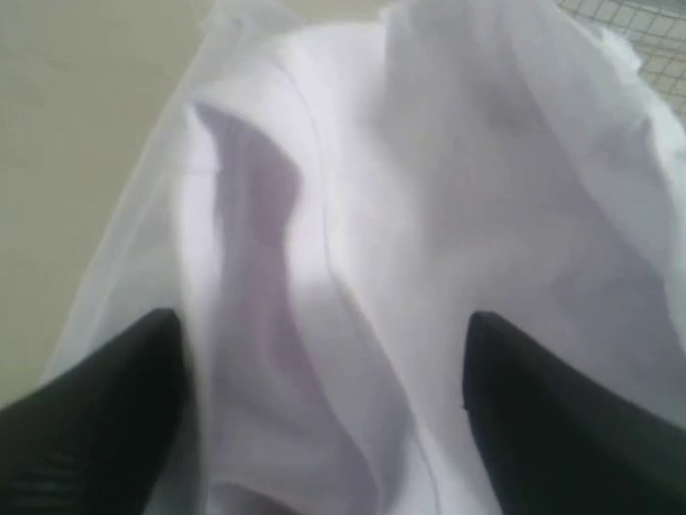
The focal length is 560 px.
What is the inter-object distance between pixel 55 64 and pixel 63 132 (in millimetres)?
29

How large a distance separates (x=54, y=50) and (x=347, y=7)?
0.392 feet

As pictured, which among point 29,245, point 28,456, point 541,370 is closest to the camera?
point 28,456

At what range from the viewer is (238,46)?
8.83 inches

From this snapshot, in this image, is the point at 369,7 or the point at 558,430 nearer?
the point at 558,430

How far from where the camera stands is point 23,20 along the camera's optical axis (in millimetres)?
222

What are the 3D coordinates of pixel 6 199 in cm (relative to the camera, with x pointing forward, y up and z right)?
(20.8, 2.1, -12.5)

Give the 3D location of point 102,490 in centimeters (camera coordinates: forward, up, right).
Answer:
(7.8, -3.1, -3.3)

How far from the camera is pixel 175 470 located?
124 millimetres

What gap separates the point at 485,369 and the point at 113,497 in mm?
65

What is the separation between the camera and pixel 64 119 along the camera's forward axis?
215mm

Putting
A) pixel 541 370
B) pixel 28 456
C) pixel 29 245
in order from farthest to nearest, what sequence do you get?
pixel 29 245 > pixel 541 370 > pixel 28 456

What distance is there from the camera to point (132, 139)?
21.5 centimetres

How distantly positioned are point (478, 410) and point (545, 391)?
0.082ft

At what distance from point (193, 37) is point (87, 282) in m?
0.11

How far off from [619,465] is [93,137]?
0.680 ft

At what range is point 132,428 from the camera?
0.09 m

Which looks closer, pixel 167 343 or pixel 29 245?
pixel 167 343

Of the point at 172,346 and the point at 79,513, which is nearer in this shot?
the point at 79,513

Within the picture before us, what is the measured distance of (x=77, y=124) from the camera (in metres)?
0.21

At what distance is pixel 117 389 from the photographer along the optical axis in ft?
0.28

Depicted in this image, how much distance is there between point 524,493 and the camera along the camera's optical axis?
3.42 inches

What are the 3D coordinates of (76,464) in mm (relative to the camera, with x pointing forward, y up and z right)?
(69, -25, -32)
